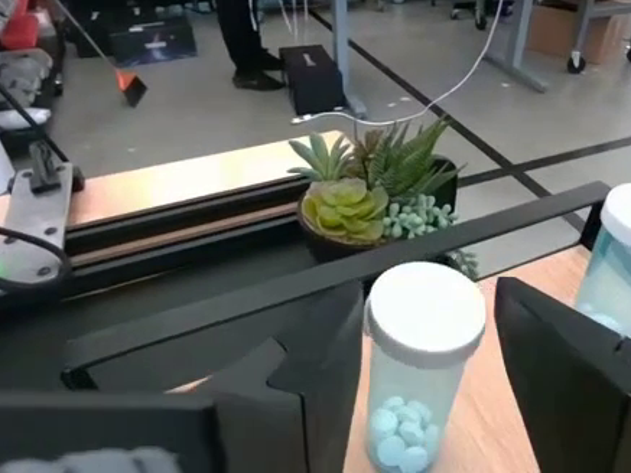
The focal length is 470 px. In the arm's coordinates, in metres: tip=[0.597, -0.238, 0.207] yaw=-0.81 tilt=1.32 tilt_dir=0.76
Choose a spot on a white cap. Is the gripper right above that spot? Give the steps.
White cap: at (425, 309)
Where the gripper would land: (429, 295)
Gap right in the image: about -0.003 m
Gap up in the image: about -0.010 m
Image right, in the arm's axes = (cos(yaw), sin(yaw)) = (cos(-0.81), sin(-0.81)) = (0.689, -0.724)
Image up, in the arm's axes = (-sin(yaw), cos(yaw)) = (0.724, 0.689)
Move = gap right * image right + gap up * image up = -0.003 * (0.689, -0.724) + (-0.010) * (0.724, 0.689) = (-0.009, -0.005) m
New position = tip + move = (0.597, -0.238) + (-0.009, -0.005) = (0.588, -0.243) m
Length of the move = sqrt((-0.009)^2 + (-0.005)^2) = 0.010 m
Lined up (within 0.02 m)? 0.010 < 0.02, so yes
